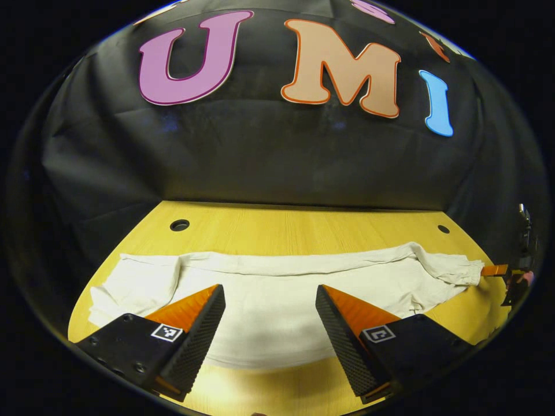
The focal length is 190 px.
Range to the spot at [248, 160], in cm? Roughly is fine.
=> 44 centimeters.
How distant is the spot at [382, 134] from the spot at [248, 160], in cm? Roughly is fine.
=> 35 centimeters.
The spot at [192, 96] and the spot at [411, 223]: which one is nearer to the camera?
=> The spot at [192, 96].
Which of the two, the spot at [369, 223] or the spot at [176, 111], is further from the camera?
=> The spot at [369, 223].
